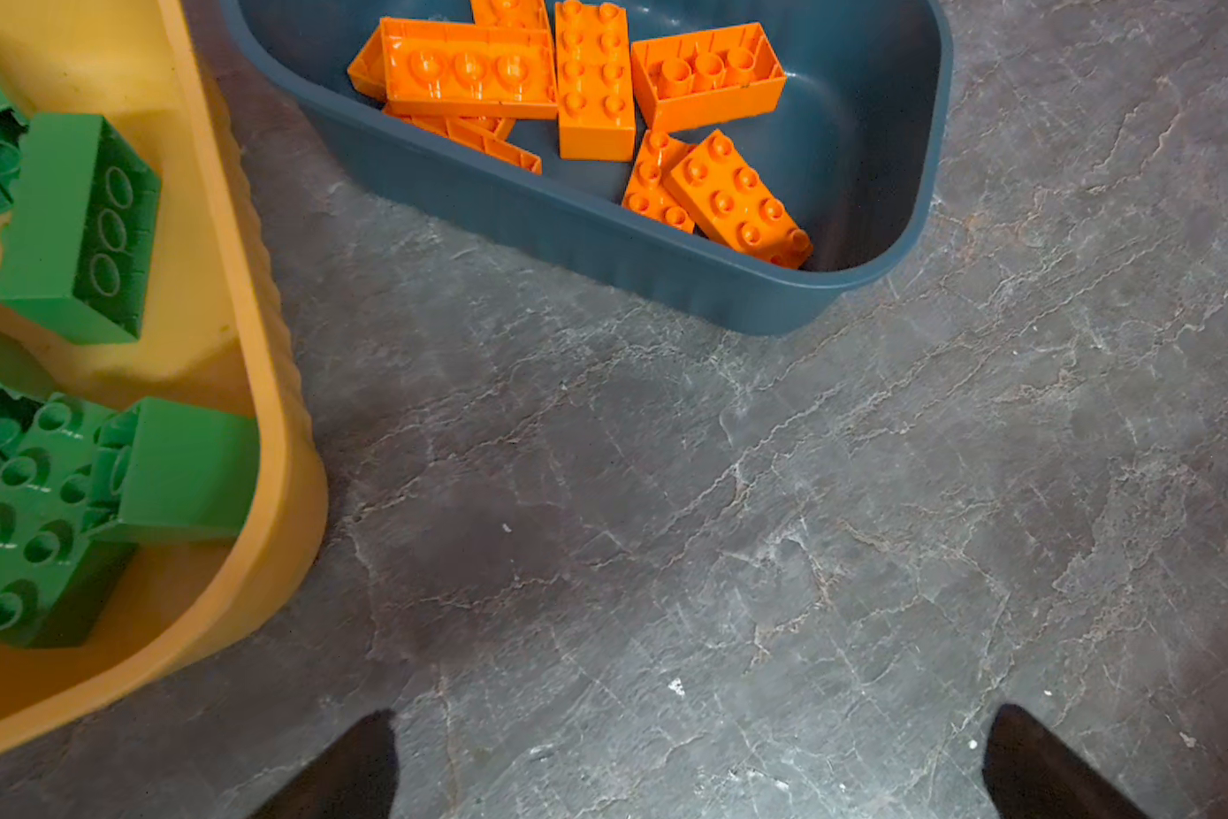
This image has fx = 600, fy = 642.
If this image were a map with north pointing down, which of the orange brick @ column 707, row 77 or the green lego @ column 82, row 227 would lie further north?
The green lego
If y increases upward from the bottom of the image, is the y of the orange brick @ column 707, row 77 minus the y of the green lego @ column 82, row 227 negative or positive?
Positive
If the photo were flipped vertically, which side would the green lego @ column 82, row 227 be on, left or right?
Left
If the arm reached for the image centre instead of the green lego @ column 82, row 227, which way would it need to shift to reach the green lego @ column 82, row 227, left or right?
Left
